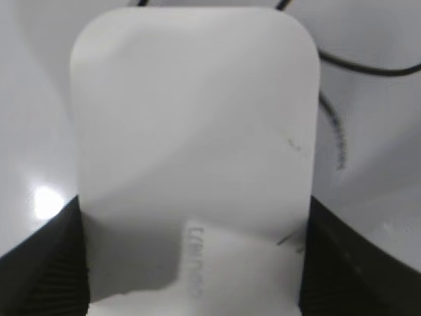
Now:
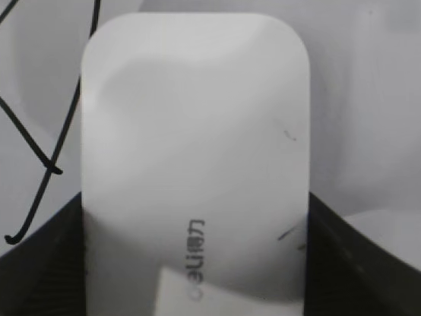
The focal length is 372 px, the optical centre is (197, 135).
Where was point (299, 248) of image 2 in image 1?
moved
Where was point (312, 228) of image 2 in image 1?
on the gripper
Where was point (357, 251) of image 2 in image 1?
on the gripper
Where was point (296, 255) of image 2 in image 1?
moved
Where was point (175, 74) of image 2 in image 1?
out of view
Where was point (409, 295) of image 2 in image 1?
on the gripper
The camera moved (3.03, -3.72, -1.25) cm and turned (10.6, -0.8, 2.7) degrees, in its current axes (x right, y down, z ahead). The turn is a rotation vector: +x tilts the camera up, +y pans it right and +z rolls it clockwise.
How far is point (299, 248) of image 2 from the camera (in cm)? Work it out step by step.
Match in image 1: it moved, so can't triangulate
Depth ≈ 10.0 cm
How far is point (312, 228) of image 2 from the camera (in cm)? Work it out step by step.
Match in image 1: it moves with the camera, so can't triangulate
Depth ≈ 9.6 cm
